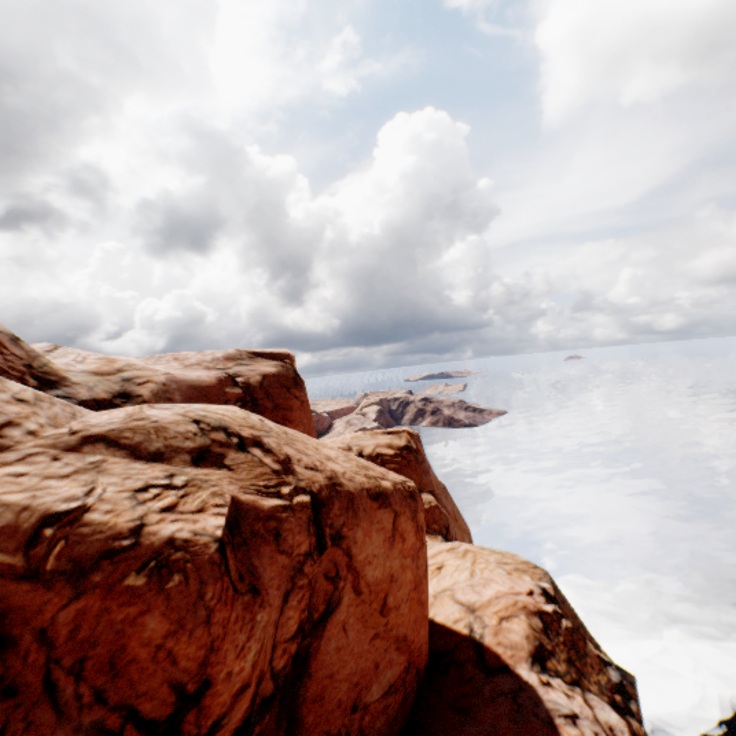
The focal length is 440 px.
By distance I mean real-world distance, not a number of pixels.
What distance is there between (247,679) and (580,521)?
64.4 m

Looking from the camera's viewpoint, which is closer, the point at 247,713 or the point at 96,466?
the point at 247,713

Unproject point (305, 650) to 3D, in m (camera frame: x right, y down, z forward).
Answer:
(-1.85, 8.31, 12.70)

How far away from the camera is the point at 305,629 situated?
41.9 feet

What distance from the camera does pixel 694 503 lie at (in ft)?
211

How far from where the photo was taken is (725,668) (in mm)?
34145

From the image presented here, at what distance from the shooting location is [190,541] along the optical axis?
30.3 ft

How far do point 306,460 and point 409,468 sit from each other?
23.7 metres

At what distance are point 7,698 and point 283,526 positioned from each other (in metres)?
5.97

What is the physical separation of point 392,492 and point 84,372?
12.6 meters

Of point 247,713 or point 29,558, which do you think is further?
point 247,713

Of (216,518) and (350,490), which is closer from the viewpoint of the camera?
(216,518)

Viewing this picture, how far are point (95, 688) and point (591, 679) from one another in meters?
18.2

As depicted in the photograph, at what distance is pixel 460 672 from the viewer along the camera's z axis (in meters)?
17.6

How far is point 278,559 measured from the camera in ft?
36.0

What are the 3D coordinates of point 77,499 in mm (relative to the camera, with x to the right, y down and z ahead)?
(-6230, 2835, 9269)

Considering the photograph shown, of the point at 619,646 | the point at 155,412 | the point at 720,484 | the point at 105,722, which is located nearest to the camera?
the point at 105,722

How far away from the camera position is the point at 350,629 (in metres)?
14.1

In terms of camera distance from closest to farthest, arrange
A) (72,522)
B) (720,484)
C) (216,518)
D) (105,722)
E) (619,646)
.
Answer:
1. (105,722)
2. (72,522)
3. (216,518)
4. (619,646)
5. (720,484)

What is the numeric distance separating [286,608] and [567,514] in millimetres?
64550

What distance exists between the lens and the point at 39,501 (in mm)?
8841

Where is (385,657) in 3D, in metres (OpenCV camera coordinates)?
(0.58, 10.10, 15.11)

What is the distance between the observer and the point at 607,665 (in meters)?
18.3
